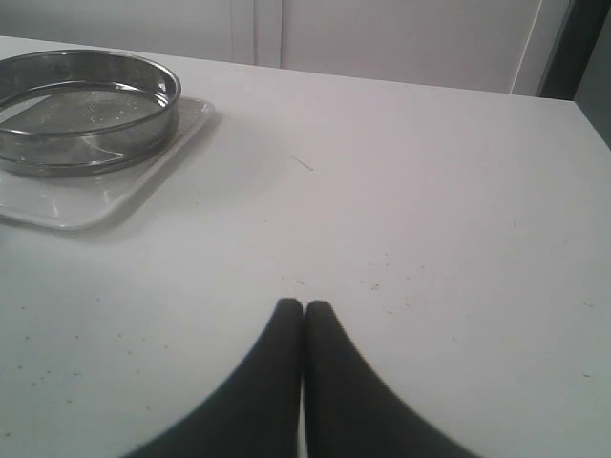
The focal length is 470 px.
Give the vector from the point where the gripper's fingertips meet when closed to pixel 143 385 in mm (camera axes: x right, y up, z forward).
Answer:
(-92, -70, 154)

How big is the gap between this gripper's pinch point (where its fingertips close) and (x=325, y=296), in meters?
0.221

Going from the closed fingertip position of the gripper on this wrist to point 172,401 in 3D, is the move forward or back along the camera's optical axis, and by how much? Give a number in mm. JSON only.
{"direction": "forward", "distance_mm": 147}

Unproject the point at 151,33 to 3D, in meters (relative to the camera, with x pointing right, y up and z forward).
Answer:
(-0.367, 0.424, 1.142)

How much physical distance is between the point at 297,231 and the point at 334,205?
0.173 feet

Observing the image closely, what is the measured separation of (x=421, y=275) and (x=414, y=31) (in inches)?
32.21

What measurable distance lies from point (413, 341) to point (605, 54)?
88.3 centimetres

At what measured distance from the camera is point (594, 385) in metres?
0.292

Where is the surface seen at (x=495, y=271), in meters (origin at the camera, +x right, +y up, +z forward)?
(0.151, -0.048, 0.371)

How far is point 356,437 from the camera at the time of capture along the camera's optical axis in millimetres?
63

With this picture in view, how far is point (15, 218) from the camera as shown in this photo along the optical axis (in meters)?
0.385

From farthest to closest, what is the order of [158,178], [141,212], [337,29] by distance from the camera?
[337,29]
[158,178]
[141,212]

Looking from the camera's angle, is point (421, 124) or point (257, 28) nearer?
point (421, 124)

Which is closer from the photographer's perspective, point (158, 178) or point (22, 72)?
point (158, 178)

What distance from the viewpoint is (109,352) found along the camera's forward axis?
0.292m

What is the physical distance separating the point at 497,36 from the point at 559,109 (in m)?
0.453

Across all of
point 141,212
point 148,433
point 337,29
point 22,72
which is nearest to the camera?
point 148,433

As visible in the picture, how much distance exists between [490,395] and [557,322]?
88mm

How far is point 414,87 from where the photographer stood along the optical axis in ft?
2.238

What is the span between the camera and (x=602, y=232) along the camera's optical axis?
42.1 cm

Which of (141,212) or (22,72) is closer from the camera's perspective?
(141,212)

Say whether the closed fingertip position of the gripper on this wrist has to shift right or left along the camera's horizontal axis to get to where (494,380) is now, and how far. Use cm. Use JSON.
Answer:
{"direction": "right", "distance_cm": 11.7}

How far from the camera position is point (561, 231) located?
41.9cm

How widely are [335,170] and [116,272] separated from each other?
0.234 meters

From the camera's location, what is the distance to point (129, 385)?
0.275 metres

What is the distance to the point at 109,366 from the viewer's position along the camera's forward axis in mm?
284

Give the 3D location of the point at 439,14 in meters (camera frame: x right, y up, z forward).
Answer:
(0.288, 0.415, 1.009)
